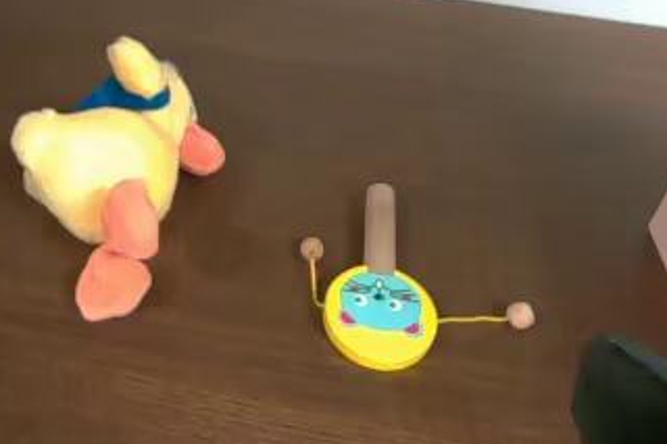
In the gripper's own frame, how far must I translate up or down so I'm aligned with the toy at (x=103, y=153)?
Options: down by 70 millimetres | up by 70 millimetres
down by 70 millimetres
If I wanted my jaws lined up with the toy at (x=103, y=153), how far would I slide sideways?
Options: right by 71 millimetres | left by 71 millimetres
left by 71 millimetres
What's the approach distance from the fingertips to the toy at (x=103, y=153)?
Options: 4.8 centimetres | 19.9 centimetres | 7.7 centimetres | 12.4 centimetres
19.9 centimetres
